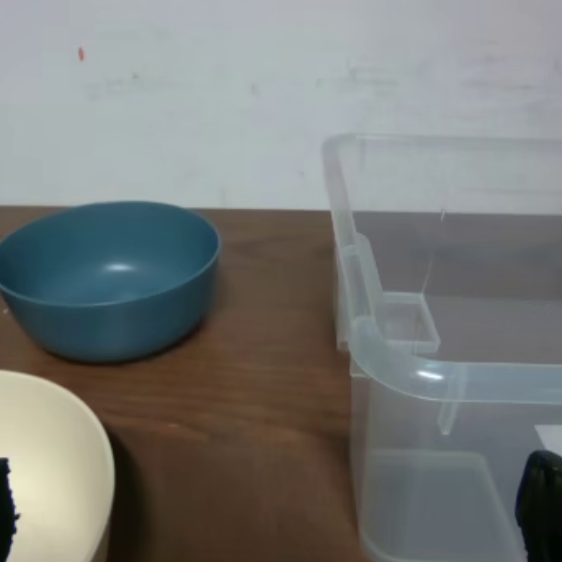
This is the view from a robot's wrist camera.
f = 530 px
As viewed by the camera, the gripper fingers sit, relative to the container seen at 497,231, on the left.
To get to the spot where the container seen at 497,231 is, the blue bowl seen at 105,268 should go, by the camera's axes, 32 cm to the right, 3 cm up and 6 cm back.
